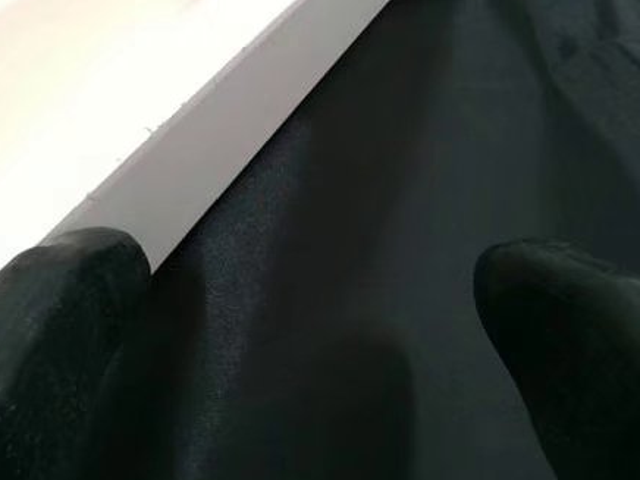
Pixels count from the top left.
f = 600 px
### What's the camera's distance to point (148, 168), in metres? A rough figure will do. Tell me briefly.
Roughly 0.10 meters from the viewpoint.

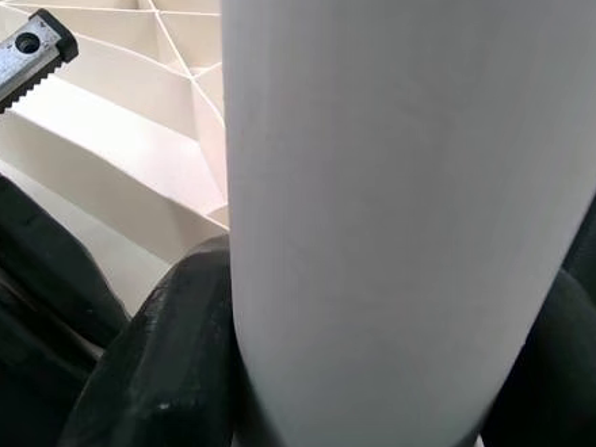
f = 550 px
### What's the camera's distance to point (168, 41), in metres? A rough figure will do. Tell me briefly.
Roughly 0.31 meters from the viewpoint.

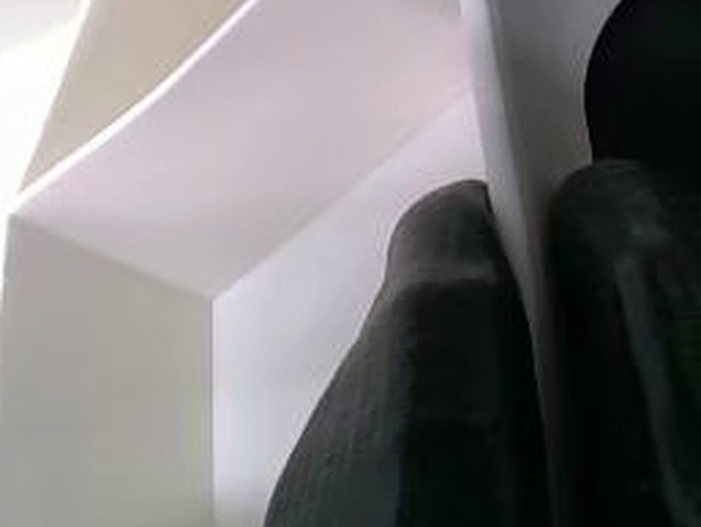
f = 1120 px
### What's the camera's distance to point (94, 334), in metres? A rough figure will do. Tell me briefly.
Roughly 0.14 meters from the viewpoint.

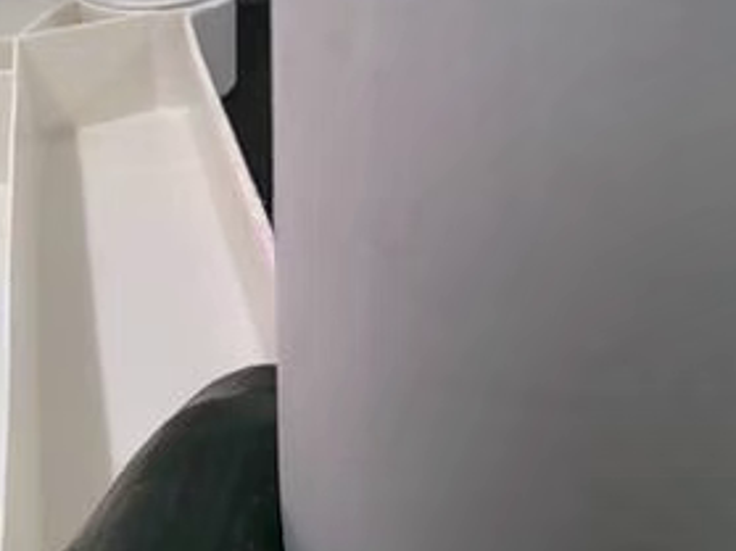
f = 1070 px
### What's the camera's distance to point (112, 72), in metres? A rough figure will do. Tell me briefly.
Roughly 0.32 meters from the viewpoint.

